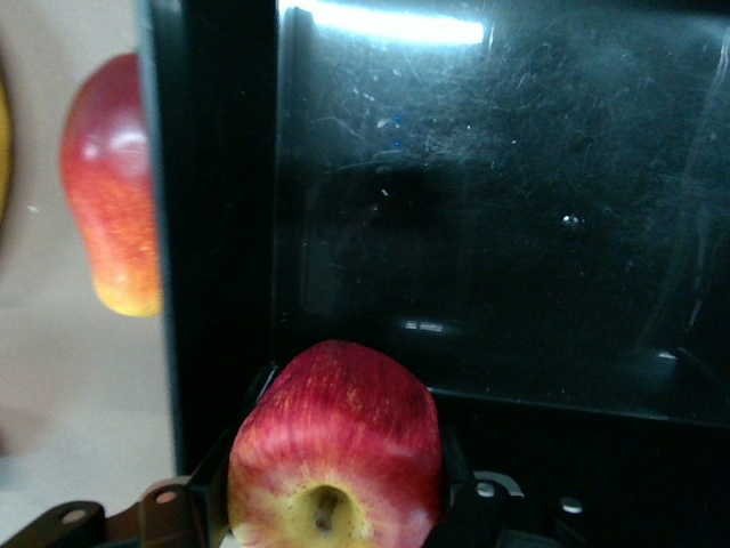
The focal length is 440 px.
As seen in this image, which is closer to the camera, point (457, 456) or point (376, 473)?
point (376, 473)

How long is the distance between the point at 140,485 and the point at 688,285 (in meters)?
0.36

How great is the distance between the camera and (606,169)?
0.21 m

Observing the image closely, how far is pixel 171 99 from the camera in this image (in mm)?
121

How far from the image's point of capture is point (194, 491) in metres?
0.12

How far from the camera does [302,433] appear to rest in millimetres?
114

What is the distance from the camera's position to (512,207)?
0.22m

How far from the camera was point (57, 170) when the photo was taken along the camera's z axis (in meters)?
0.23

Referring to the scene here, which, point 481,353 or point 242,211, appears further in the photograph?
point 481,353

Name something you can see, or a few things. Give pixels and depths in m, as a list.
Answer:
- apple (334, 458): 0.111 m

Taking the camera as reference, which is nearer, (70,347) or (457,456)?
(457,456)

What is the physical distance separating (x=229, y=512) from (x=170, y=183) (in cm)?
9.6

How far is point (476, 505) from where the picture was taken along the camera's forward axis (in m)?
0.11

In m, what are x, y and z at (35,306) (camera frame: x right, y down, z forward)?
(-0.197, 0.016, 0.260)

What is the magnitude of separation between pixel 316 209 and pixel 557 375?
163 millimetres

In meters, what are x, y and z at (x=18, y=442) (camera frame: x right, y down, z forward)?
(-0.241, 0.112, 0.302)

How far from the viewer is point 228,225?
173 mm

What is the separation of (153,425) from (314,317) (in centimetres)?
13.9
